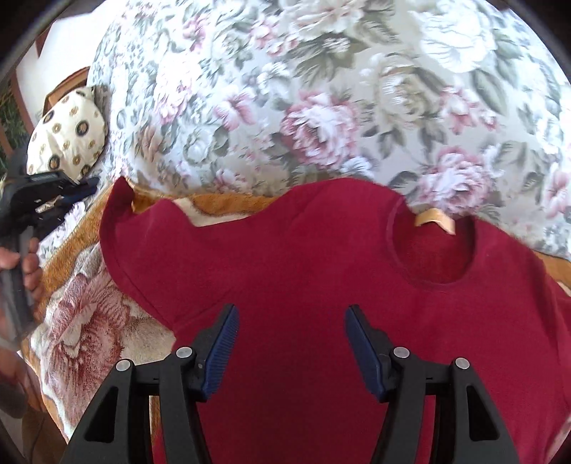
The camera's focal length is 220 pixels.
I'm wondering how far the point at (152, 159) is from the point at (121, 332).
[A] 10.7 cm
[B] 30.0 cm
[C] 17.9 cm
[B]
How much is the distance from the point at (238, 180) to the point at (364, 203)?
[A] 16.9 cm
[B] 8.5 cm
[A]
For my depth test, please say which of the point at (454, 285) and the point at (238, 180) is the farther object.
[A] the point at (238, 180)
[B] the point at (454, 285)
[A]
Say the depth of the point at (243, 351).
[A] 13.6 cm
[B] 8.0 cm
[A]
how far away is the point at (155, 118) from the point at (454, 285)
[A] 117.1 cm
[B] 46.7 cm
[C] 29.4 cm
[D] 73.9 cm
[B]
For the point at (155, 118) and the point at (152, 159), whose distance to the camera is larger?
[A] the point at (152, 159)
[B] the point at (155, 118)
[A]
